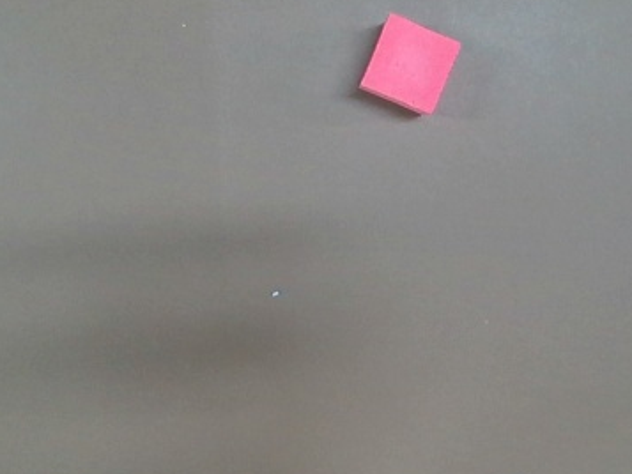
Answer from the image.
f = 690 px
[request] What's the distance to the point at column 190, row 108 from the camera position?
[reply] 60.1 cm
[request] At what distance from the camera does the point at column 369, row 441 appear?
[reply] 65.1 cm
[request] I'd like the distance from the camera to the point at column 599, row 303.
[reply] 61.9 cm
[request] How far from the point at column 369, row 441 is the point at column 413, row 462?
[reply] 4.8 cm
[request] Range to the point at column 386, row 73?
[reply] 53.8 cm
[request] What's the depth to the point at column 535, row 420?
[reply] 64.1 cm
[request] How far back from the lens is the point at column 500, row 218?
[reply] 60.9 cm
